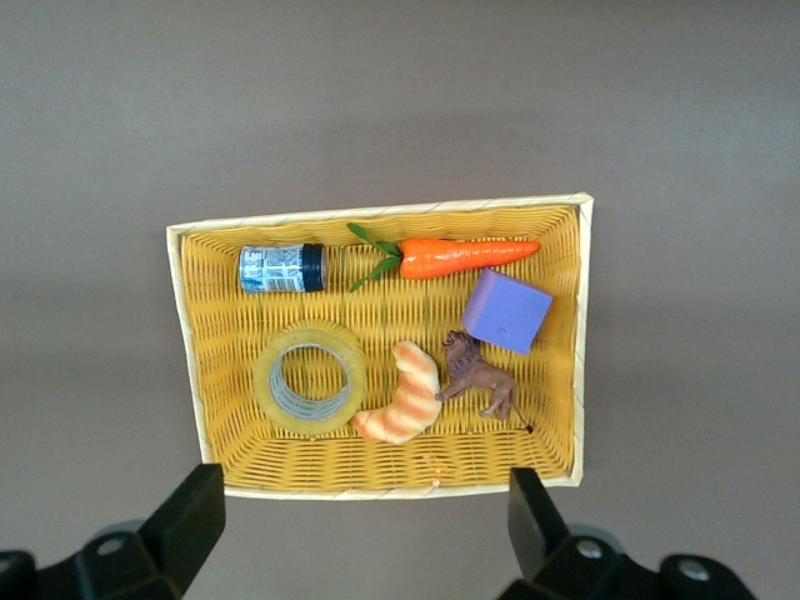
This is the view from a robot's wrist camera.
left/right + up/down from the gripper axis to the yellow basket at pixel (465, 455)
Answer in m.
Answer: Right 0.081 m; down 0.146 m.
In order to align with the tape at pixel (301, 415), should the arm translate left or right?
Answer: Left.
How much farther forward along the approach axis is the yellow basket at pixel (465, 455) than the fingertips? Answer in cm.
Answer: 34.0 cm.
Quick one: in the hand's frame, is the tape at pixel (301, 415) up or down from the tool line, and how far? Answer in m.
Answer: Down 0.096 m.
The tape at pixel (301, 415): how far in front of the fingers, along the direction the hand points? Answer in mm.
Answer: 326 mm.
